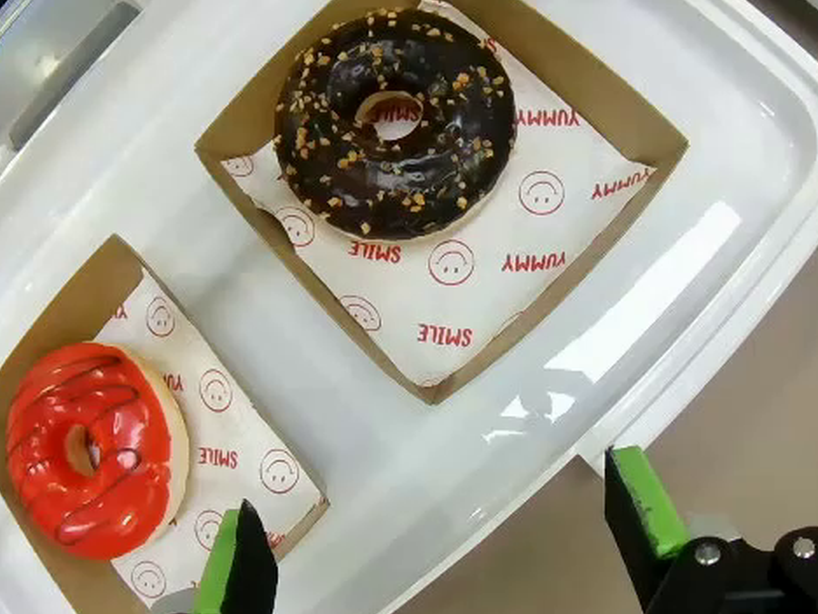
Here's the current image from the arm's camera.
Would nudging the camera rightward bring the red donut @ [98, 446] closer to the middle of the view?
Answer:
No.
If the chocolate donut @ [374, 186] tows the red donut @ [98, 446] behind it, which way is the pair heading in the image, left or right?
Answer:
Right.
